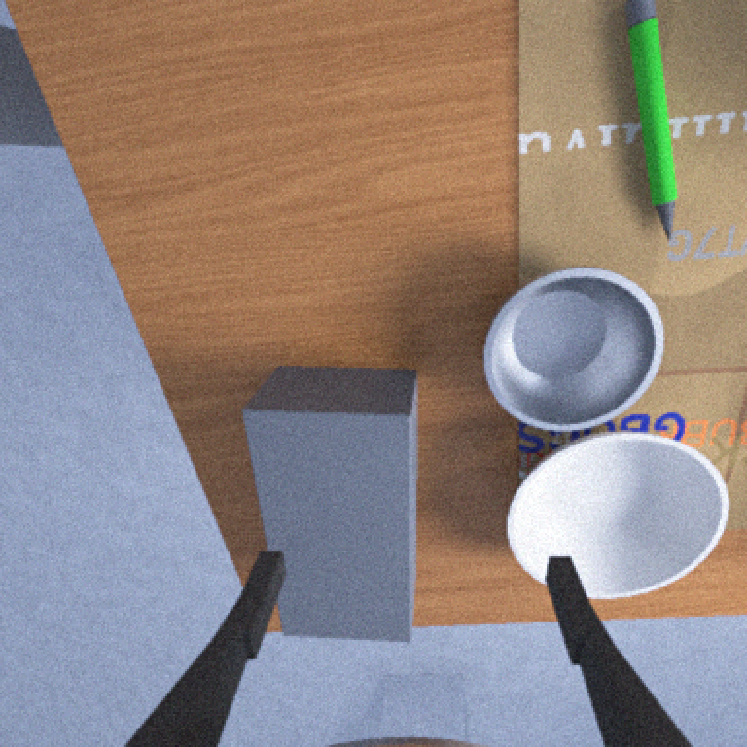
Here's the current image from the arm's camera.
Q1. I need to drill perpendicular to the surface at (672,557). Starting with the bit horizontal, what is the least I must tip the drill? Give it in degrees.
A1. 28°

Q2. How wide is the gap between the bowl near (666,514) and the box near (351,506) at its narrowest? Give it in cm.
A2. 5.2 centimetres

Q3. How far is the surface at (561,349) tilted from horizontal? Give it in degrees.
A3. 0°

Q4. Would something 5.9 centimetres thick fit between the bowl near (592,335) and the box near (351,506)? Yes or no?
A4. No

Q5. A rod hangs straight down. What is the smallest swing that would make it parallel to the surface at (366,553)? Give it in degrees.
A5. 90°

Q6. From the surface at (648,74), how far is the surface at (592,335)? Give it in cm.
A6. 11.2 centimetres

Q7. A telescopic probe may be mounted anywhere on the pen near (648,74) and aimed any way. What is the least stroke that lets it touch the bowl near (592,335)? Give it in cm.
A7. 2.9 centimetres

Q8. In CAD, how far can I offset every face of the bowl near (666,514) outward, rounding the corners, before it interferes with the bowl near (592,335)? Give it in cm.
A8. 0.6 centimetres

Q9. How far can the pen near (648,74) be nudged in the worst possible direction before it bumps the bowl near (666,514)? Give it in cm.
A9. 9.2 centimetres

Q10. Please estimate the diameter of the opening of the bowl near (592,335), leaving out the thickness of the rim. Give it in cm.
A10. 7.3 centimetres

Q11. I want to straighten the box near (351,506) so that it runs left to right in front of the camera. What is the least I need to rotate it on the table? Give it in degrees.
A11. 88°

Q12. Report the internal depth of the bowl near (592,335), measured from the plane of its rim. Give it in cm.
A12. 2.7 centimetres

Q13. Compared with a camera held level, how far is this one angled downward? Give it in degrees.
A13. 64°

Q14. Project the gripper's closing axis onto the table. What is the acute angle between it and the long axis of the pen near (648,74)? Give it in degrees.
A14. 69°

